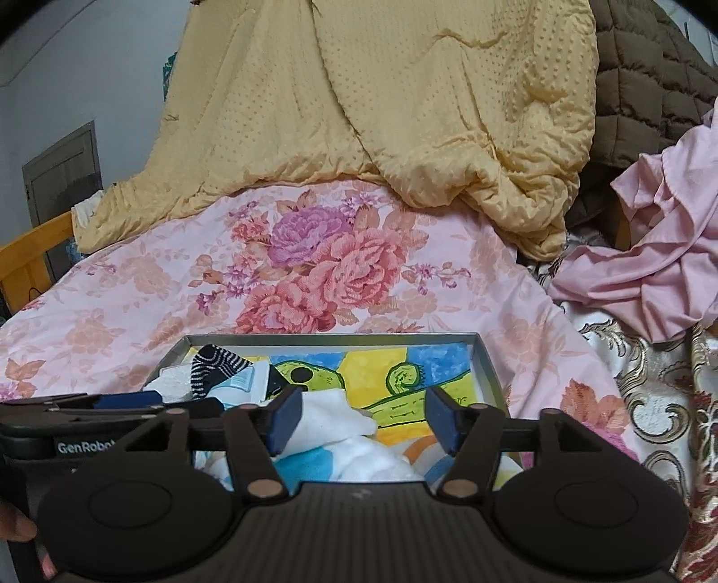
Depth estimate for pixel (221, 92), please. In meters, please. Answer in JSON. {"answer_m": 0.719}
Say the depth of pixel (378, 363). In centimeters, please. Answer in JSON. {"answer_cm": 35.3}
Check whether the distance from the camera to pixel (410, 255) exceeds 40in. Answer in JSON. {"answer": false}
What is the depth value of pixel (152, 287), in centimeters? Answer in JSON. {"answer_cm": 44.9}
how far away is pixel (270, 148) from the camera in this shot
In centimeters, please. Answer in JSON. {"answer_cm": 60.0}
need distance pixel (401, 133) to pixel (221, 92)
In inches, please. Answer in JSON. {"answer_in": 22.5}
